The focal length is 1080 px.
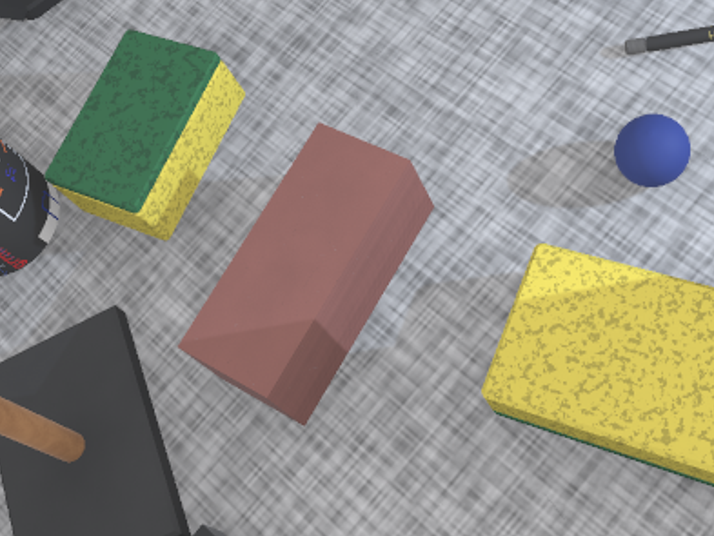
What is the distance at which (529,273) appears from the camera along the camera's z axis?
1.484 ft

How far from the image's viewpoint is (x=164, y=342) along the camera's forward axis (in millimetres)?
524

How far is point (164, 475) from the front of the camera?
1.585 ft

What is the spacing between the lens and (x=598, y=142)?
1.634ft

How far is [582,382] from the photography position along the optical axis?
1.406 feet

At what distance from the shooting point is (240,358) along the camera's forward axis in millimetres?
455

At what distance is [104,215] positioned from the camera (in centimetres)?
55.2

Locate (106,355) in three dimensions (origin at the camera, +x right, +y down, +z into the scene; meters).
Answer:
(-0.120, 0.042, 0.513)

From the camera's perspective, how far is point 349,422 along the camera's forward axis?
1.579ft

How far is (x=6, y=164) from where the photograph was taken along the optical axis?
523 mm
